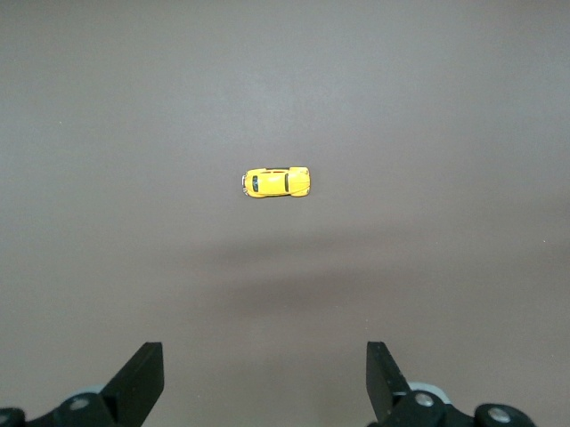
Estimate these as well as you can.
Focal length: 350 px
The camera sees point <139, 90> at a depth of 548 mm.
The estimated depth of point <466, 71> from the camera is 551 mm.
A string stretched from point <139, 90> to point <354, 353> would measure 585 mm.
